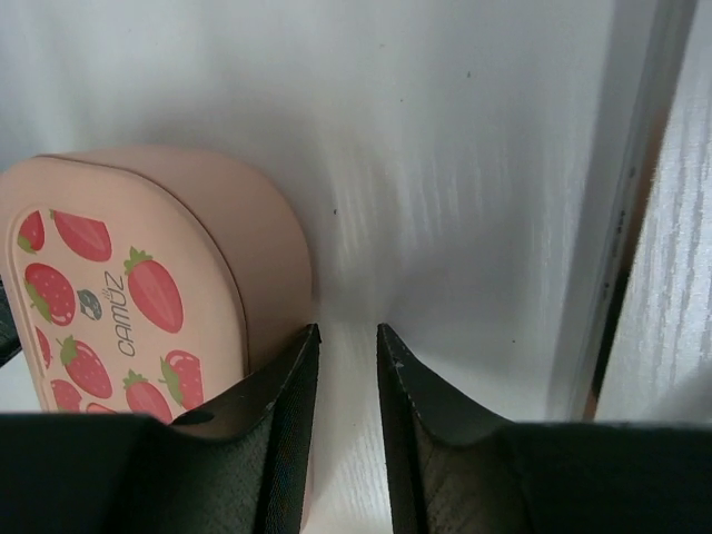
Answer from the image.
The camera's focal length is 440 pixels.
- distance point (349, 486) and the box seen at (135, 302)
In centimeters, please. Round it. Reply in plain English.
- Looks like 12 cm.
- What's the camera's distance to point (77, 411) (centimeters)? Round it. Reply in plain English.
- About 16 cm.
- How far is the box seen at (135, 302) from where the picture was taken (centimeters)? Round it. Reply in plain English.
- It's 12 cm away.
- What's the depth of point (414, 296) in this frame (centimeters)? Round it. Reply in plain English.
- Its depth is about 14 cm.
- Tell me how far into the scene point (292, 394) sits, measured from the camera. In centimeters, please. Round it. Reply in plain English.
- I'd say 9 cm.
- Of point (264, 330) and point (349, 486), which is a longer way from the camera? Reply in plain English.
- Point (349, 486), by depth.
